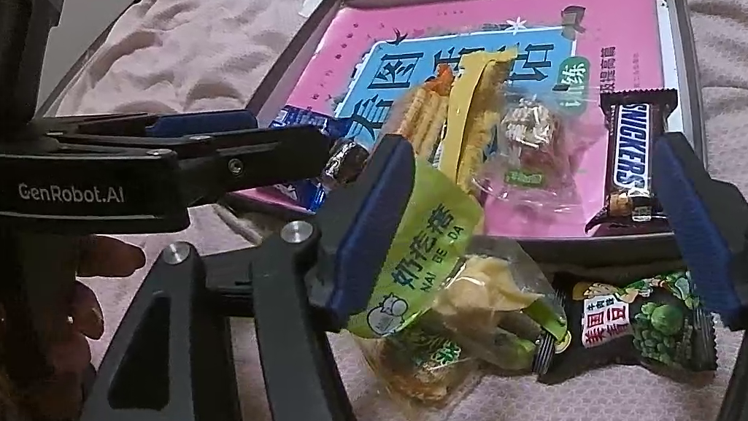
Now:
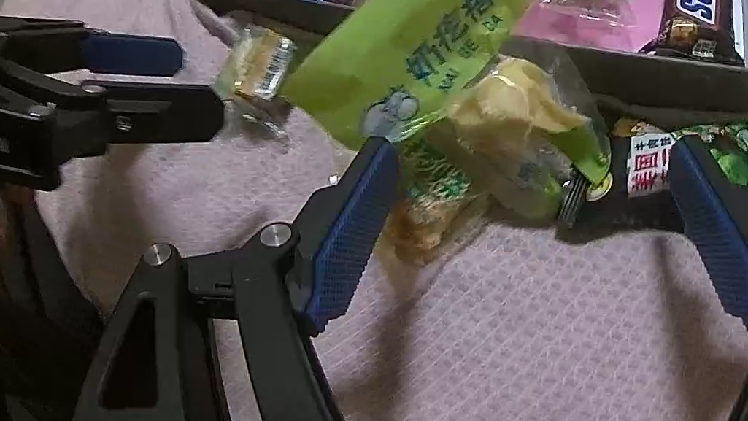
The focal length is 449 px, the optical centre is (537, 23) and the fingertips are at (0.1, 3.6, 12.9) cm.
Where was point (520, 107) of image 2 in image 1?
[482, 300]
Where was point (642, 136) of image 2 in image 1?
[592, 299]
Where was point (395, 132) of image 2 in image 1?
[394, 325]
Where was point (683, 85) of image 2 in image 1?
[624, 251]
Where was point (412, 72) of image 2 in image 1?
[398, 281]
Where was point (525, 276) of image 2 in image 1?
[515, 413]
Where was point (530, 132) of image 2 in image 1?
[494, 315]
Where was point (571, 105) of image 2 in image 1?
[528, 286]
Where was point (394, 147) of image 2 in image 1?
[396, 334]
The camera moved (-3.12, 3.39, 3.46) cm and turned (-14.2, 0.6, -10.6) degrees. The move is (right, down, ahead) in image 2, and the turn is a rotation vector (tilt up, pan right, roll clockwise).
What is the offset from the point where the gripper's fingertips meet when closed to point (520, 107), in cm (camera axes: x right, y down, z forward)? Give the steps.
In image 1: (482, 300)
Lens distortion: too large to triangulate
Depth by eye ≈ 12.4 cm
Right of the camera = (x − centre x) × depth ÷ focal length = (520 − 537) × 12.4 ÷ 449 = -0.5 cm
Down from the camera = (y − centre y) × depth ÷ focal length = (107 − 23) × 12.4 ÷ 449 = 2.3 cm
Offset = (right, down, depth) − fingertips = (-0.5, 2.3, 12.4) − (0.1, 3.6, 12.9) = (-0.6, -1.3, -0.5) cm
If I closed now, would that point be between the fingertips? maybe
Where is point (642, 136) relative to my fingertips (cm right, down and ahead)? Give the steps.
In image 1: (592, 299)
Lens distortion: noticeable, but triangulation still works here
With the camera's turn undone = (592, 299) rotated by (14.2, -0.6, 10.6) degrees = (545, 168)
Shift in x = 545 − 642 = -97 px
Pixels from centre = 545 − 537 = 8 px
Depth = (focal length × move right − pixels from centre × move ahead) ÷ shift = (449 × (-3.12) − 8 × 3.46) ÷ (-97) = (-1400.88 − 27.68) ÷ (-97) = -1428.56 ÷ (-97) = 14.7 cm
Right of the camera ≈ 3.6 cm
Down from the camera ≈ 3.9 cm
Offset = (right, down, depth) − fingertips = (3.6, 3.9, 14.7) − (0.1, 3.6, 12.9) = (3.5, 0.3, 1.8) cm
If I closed now, would that point be between the fingertips? no
